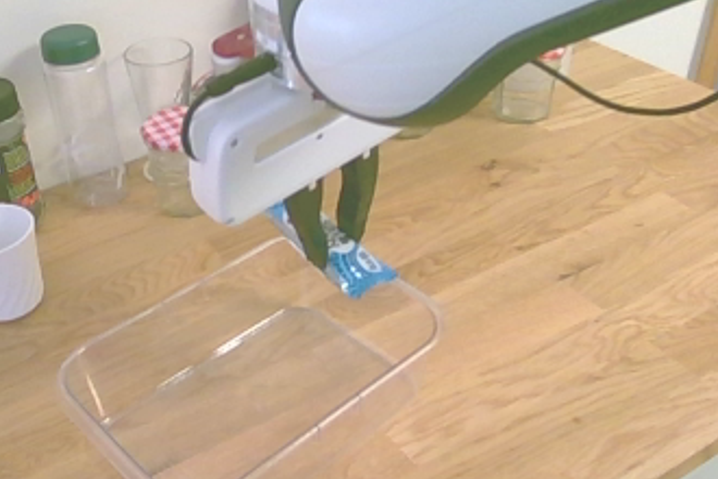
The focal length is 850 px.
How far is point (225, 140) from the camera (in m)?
0.48
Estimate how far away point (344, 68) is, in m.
0.34
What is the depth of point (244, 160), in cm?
50.0
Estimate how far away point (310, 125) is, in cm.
52.1
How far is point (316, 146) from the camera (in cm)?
53.2
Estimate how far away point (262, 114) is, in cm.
48.8
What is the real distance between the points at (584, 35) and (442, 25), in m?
0.05
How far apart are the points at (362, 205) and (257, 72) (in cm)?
16.3
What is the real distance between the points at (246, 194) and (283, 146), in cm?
3.7
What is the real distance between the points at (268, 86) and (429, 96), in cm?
17.3
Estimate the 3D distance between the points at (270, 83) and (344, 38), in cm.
16.7
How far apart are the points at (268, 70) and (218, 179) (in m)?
0.07
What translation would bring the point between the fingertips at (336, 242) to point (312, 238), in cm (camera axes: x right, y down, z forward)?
-2.0, -0.3, -2.3
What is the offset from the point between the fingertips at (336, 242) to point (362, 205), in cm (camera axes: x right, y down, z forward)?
1.6, -2.6, -2.7
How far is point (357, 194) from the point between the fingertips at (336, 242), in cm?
5.2
